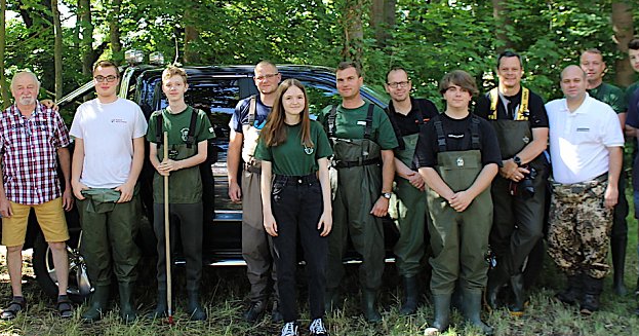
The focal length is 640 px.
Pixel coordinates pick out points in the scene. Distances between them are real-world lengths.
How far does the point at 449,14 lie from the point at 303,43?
6.87 feet

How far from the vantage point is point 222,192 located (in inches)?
182

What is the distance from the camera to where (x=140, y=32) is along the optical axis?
343 inches

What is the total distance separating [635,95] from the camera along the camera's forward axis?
15.1 ft

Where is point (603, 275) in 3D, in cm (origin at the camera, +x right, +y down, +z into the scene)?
(195, 74, 451)

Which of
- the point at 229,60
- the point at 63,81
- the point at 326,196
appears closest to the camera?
the point at 326,196

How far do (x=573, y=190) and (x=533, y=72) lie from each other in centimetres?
431

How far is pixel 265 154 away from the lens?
13.0 feet

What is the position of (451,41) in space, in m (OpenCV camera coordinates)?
(1.55, -1.48, 7.56)

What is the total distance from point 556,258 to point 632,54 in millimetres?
1643

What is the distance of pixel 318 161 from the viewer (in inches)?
158

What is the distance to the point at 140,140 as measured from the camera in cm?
430

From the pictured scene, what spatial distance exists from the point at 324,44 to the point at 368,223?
401 cm

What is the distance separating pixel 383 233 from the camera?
4388 mm

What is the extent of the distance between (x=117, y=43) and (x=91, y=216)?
518cm

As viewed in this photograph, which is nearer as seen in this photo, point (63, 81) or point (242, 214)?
point (242, 214)

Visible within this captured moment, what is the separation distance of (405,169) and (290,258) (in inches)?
38.6

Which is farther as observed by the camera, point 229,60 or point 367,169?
point 229,60

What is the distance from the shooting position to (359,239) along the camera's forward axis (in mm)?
4346

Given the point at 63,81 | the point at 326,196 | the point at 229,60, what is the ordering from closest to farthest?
the point at 326,196, the point at 229,60, the point at 63,81

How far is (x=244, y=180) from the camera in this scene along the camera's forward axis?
432cm

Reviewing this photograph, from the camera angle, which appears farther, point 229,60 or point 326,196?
point 229,60

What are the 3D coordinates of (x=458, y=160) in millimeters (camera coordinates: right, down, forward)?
(870, -46, 4054)
